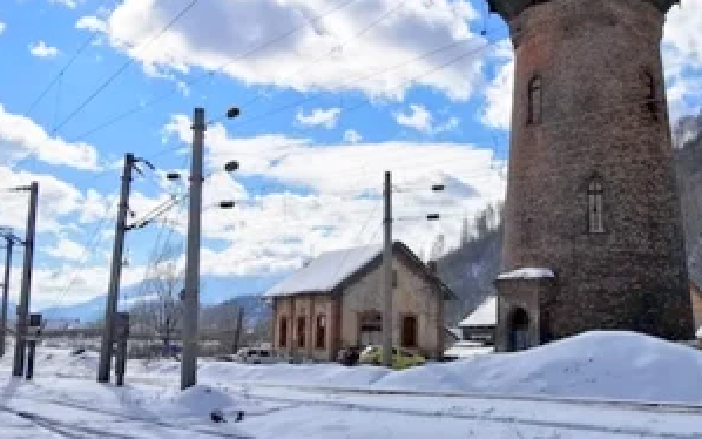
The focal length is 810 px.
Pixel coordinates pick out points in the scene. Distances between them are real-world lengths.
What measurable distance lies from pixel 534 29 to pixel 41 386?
20351mm

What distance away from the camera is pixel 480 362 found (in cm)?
2167

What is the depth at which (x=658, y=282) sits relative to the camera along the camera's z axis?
79.7ft

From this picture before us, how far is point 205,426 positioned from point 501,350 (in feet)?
44.8

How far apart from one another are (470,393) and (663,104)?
42.7 feet

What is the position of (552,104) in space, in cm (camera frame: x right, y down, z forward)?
(677, -383, 2602)

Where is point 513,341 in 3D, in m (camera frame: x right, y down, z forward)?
(5.37, 3.98, 25.92)

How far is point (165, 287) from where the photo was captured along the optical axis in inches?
2496

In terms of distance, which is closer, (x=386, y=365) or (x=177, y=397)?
(x=177, y=397)

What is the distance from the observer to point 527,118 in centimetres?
2715

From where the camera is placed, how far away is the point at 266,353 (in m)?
50.3

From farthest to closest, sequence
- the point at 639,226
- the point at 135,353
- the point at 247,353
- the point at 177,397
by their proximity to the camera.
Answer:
the point at 135,353 → the point at 247,353 → the point at 639,226 → the point at 177,397

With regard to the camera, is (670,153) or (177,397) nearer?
(177,397)

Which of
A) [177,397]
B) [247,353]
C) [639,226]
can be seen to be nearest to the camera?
[177,397]

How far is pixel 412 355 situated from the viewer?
122 feet

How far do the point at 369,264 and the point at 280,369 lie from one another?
1333cm

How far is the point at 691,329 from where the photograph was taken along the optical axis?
25.1 metres

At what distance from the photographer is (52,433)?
14.2 metres

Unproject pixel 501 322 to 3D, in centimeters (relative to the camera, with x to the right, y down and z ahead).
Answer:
(503, 340, 2616)

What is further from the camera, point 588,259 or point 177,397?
point 588,259

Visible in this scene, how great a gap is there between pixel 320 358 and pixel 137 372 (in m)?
11.3

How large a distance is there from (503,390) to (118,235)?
15.0 metres

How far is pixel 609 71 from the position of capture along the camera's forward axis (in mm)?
25172
